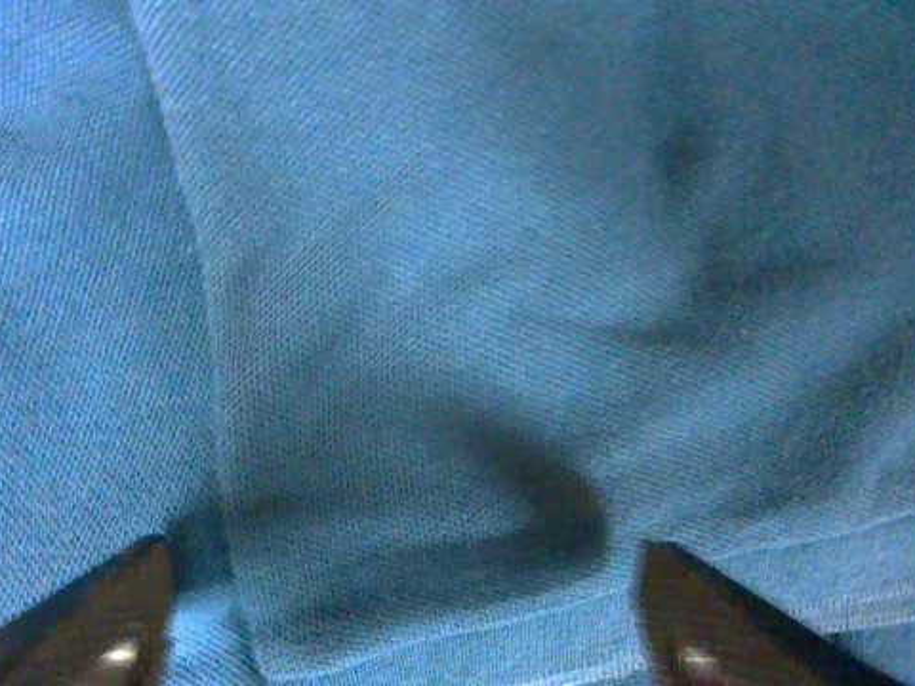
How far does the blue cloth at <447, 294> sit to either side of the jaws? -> right 0.005 m
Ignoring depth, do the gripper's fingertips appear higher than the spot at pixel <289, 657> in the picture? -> yes
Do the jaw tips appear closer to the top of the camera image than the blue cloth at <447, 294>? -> no
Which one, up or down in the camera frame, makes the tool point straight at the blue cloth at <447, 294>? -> up
